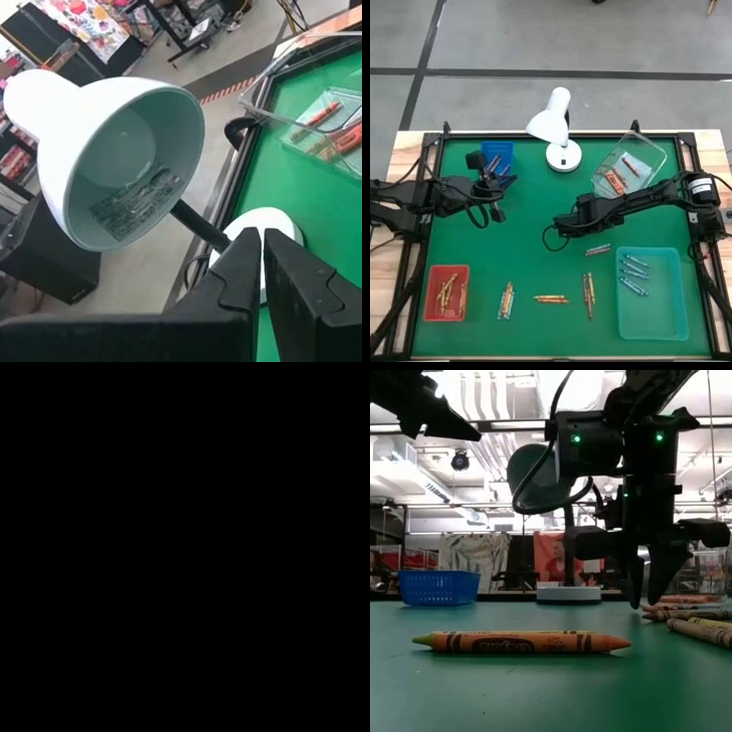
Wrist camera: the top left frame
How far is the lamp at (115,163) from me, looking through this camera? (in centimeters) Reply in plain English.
About 25 cm.
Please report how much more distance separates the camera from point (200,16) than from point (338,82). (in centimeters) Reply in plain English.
382 cm, approximately.
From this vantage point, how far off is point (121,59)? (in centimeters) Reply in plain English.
Point (121,59) sits about 514 cm away.
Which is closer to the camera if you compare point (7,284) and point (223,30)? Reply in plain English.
Point (7,284) is nearer.
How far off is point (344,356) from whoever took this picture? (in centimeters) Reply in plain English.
Close to 5 cm.
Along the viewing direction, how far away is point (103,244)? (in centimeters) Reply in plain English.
It's 26 cm away.
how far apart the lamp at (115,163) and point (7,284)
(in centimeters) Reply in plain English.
Looks like 304 cm.
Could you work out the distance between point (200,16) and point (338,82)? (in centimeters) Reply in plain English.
Approximately 427 cm.
